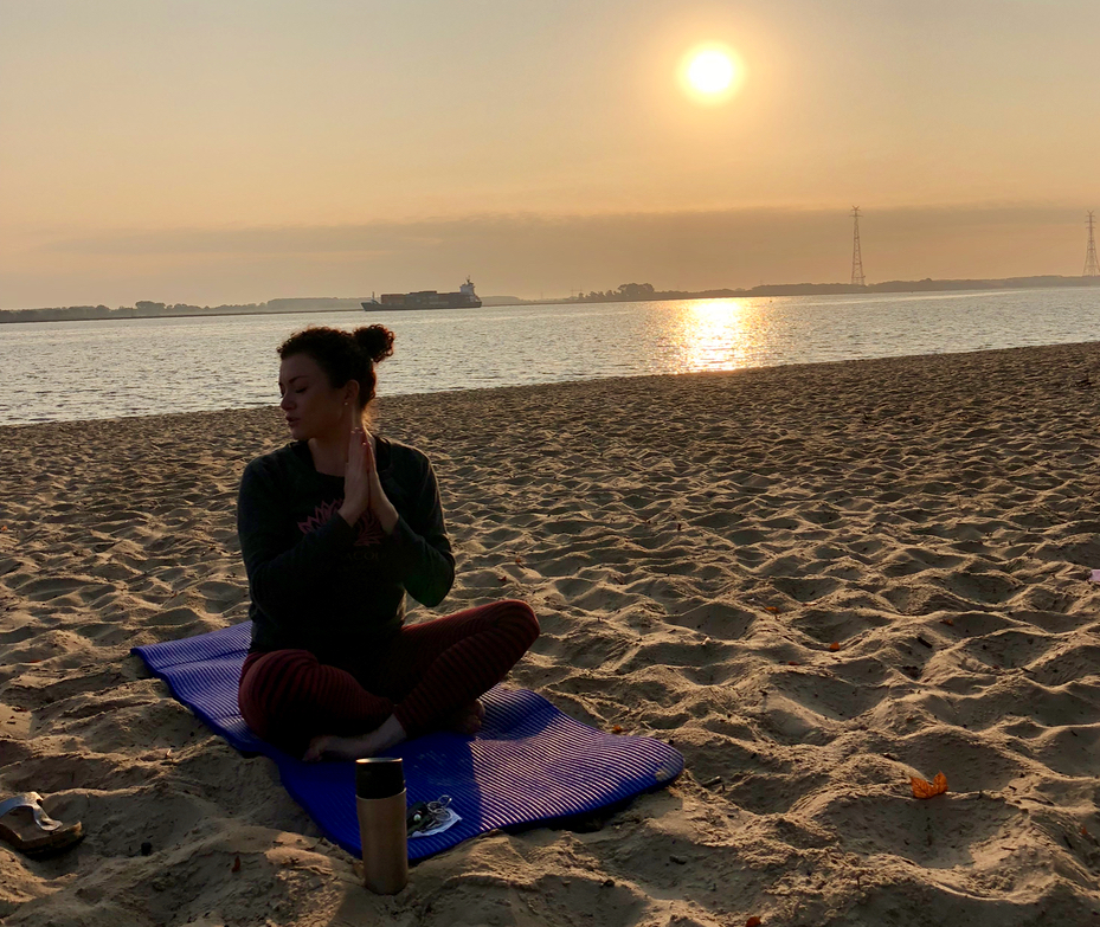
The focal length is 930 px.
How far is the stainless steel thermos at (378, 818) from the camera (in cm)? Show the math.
Edges: (380, 758), (384, 893)
Actual span across the view ≈ 33.4 cm
Apparent span = √((384 − 380)² + (893 − 758)²) = 135 px
Depth = focal length × actual span ÷ apparent span = 930 × 33.4 ÷ 135 = 230.1 cm
